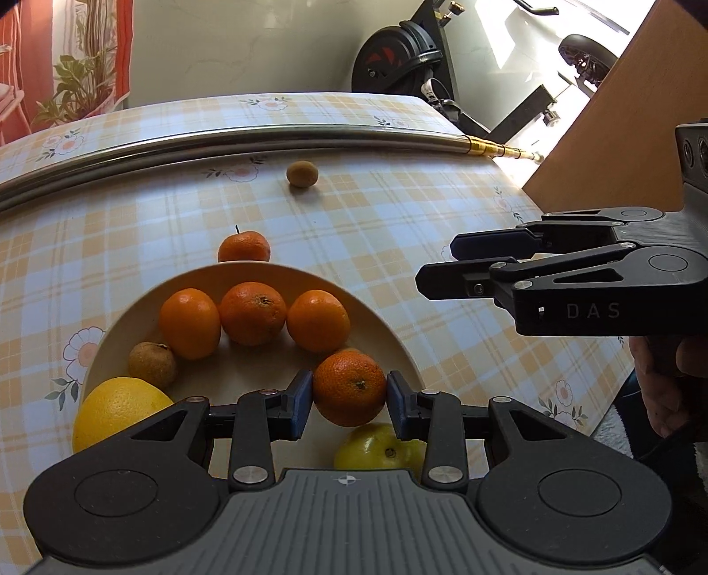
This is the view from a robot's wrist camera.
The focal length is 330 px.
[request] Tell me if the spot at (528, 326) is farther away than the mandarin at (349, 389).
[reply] no
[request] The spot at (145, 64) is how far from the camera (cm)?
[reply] 84.0 cm
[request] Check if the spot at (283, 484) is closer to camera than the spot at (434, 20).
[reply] yes
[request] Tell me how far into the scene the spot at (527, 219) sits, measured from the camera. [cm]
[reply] 40.4 cm
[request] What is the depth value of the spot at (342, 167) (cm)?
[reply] 33.3 cm
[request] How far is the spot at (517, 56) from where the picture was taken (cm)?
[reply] 85.5 cm
